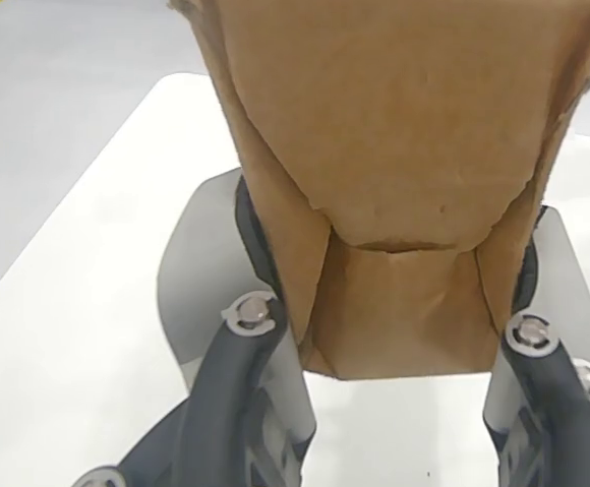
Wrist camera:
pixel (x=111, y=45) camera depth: 1960 millimetres.
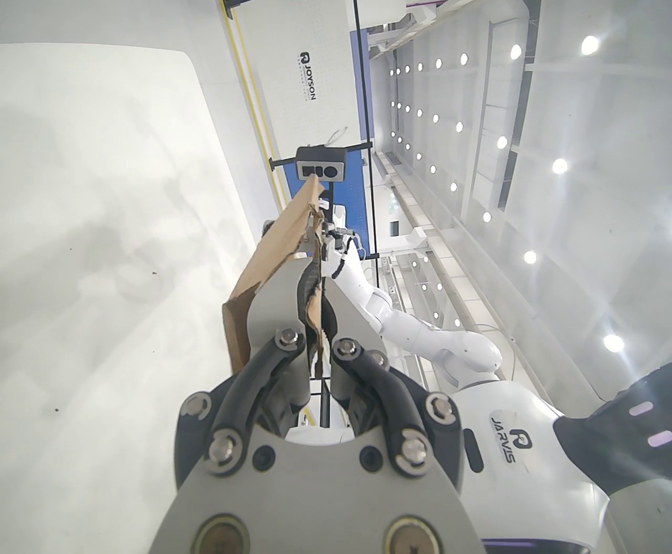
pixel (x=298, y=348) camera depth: 86 millimetres.
